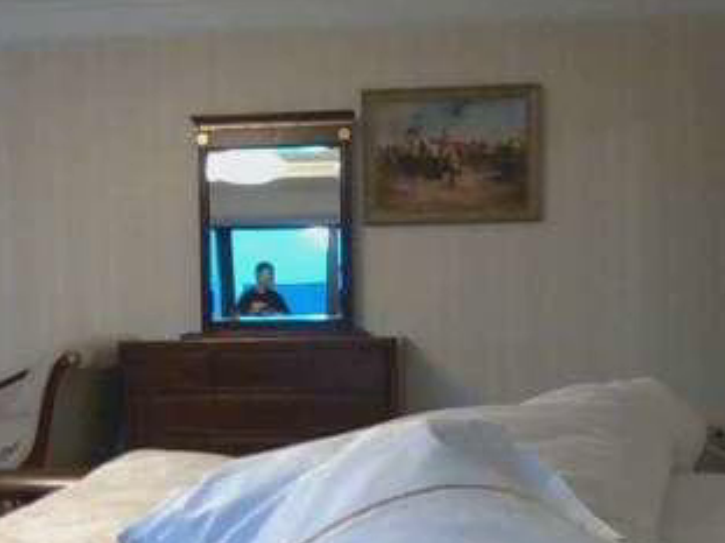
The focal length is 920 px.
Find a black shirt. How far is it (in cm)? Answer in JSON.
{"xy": [257, 301], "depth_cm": 407.0}
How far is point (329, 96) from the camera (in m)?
4.025
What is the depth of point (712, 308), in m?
3.939
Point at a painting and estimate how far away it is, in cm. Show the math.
Pixel: (448, 152)
Endpoints: (362, 157), (539, 152)
Size in the image = √((539 − 362)² + (157 − 152)²) = 177 px
Physical size ≈ 76.8 cm
Distance from the camera = focal length × physical size / size in the image = 920 × 76.8 / 177 = 399.2 cm
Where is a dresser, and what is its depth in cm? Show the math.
Pixel: (231, 395)
Endpoints: (124, 395), (399, 395)
Size in the image = 399 − 124 = 275 px
Physical size ≈ 110.5 cm
Distance from the camera = focal length × physical size / size in the image = 920 × 110.5 / 275 = 369.7 cm
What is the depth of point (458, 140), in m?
3.992
